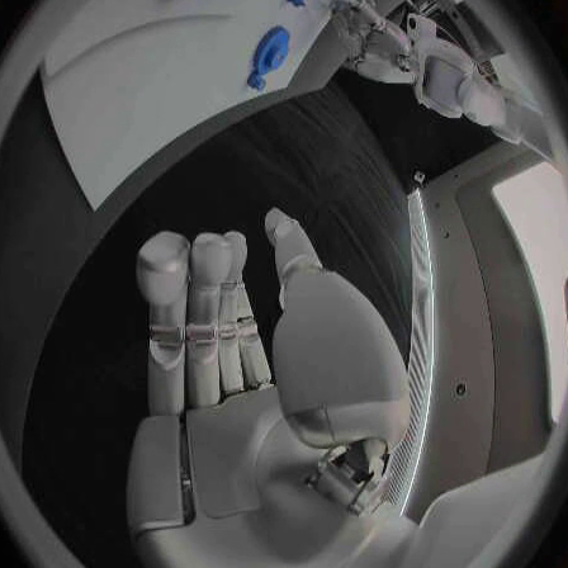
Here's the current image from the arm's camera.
(1) Which of the spot at pixel column 192, row 228 or the spot at pixel column 351, row 265 is the shorter distance from the camera?
Solution: It looks like the spot at pixel column 192, row 228 is nearer.
(2) Does the spot at pixel column 349, row 110 appear deeper in the image than the spot at pixel column 249, row 157?
Solution: yes
(3) If you measured from the camera, would the spot at pixel column 405, row 320 or the spot at pixel column 245, row 169 be closer?
Solution: Closer: the spot at pixel column 245, row 169
(4) Judge whether the spot at pixel column 412, row 249 lies more than 0.8 m away from the camera.
Solution: yes
(5) Between the spot at pixel column 249, row 157 and the spot at pixel column 412, row 249, what's the distance?
Solution: roughly 2.048 m
(6) How far are the spot at pixel column 349, row 110 and the spot at pixel column 405, row 320 from each other?
Solution: approx 1.966 m
(7) Taking depth into account, what's the distance between the spot at pixel column 192, row 228 and the spot at pixel column 351, row 265?
Solution: Around 0.817 m.
